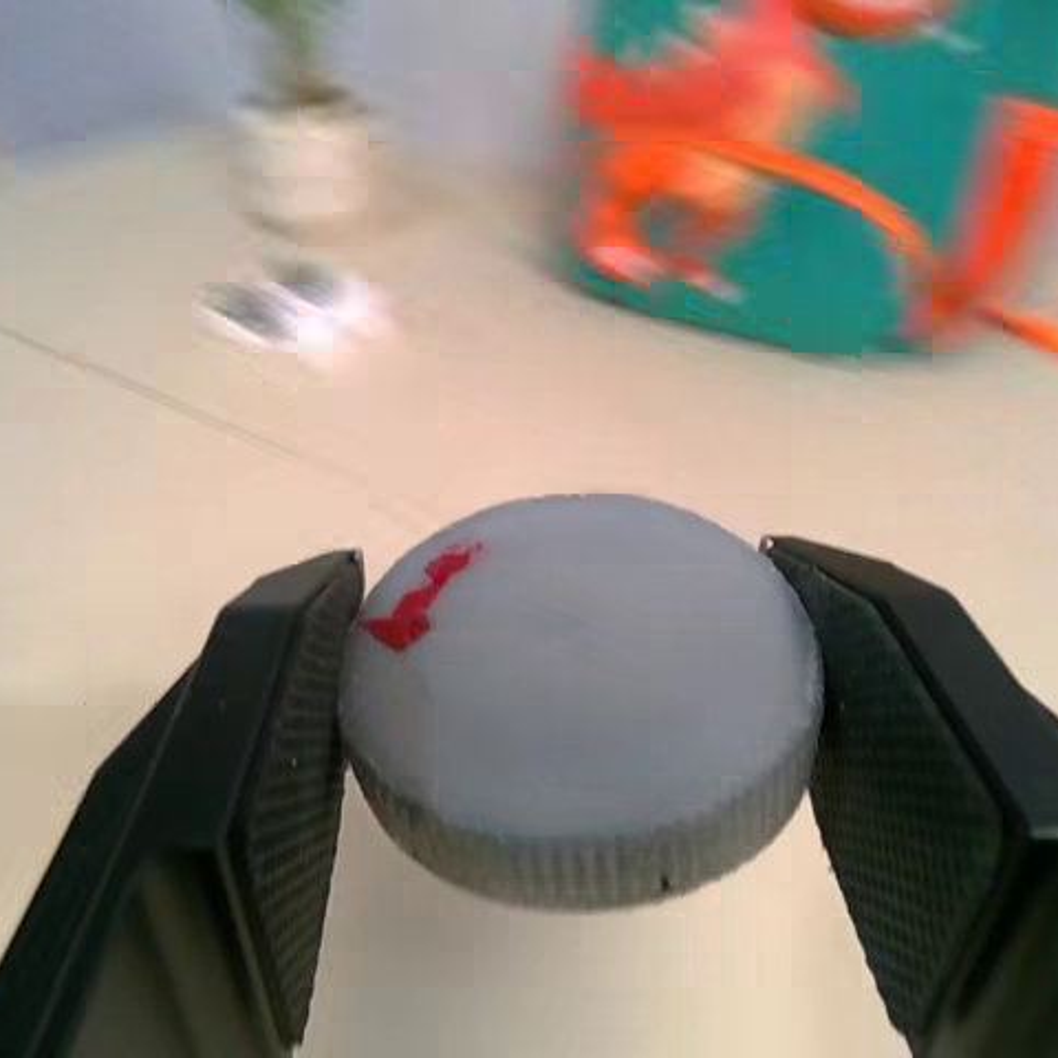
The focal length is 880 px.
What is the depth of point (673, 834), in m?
0.068
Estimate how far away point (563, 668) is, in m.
0.080
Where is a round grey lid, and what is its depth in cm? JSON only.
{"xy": [580, 682], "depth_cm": 7.8}
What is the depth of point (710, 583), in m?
0.088
